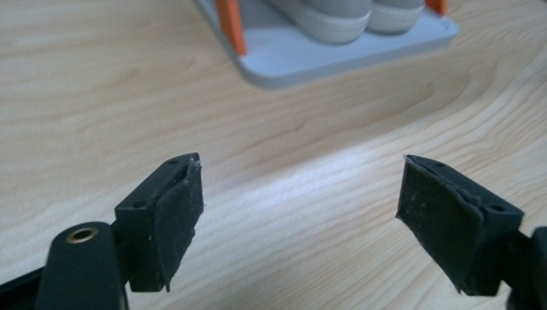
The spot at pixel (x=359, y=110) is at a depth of 21.5 cm.
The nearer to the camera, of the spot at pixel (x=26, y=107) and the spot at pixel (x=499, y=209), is the spot at pixel (x=499, y=209).
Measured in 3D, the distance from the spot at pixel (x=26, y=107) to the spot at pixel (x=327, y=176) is 19.6 cm.
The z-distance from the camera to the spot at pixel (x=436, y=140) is 20.8 cm.
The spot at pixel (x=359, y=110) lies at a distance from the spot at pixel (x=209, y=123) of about 11.3 cm.
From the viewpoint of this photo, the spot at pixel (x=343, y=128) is 20.3 cm away.
